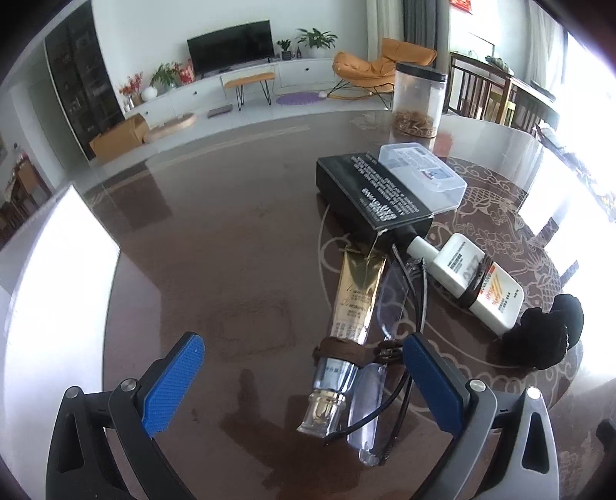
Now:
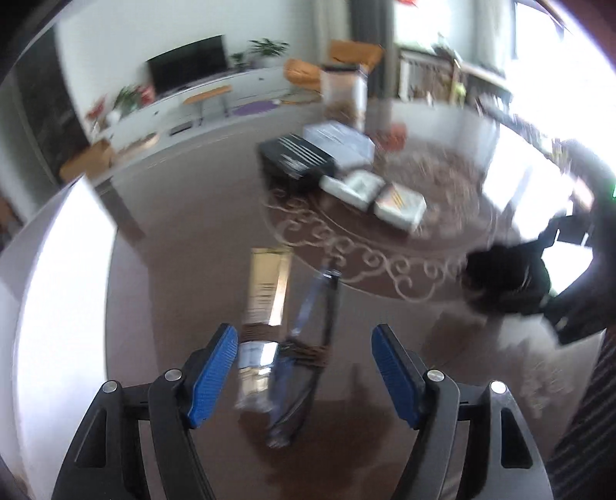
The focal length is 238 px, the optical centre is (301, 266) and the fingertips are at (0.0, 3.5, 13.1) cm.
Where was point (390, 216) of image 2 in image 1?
[489, 317]
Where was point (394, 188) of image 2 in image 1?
[494, 268]
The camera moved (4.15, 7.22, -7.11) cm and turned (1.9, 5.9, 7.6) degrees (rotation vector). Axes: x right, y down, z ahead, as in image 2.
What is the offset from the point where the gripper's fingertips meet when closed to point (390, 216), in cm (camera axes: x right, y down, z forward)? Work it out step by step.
In image 1: (489, 317)
Lens distortion: too large to triangulate
Depth by eye ≈ 22.1 cm
Right of the camera ≈ 8.9 cm
Down from the camera ≈ -5.0 cm
Offset = (right, down, depth) - fingertips = (8.9, -5.0, 22.1) - (0.0, 3.5, 13.1) = (8.9, -8.5, 9.0) cm
Between the fingers? no
